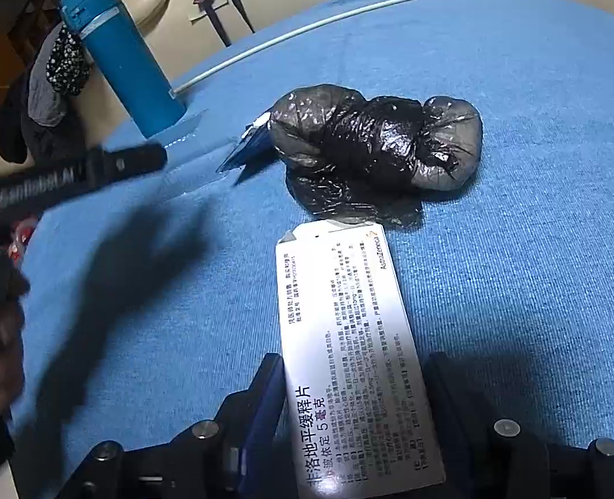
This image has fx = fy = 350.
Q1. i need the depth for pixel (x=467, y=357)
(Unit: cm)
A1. Around 11.6 centimetres.

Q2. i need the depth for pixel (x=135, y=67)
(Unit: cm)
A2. Around 33.6 centimetres.

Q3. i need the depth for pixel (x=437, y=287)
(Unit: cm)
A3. Around 13.8 centimetres.

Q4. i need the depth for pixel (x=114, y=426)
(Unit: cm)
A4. Around 15.4 centimetres.

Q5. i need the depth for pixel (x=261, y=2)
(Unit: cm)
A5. Around 60.3 centimetres.

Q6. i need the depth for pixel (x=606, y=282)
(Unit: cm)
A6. Around 10.6 centimetres.

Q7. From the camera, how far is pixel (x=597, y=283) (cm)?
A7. 10.8 centimetres from the camera.

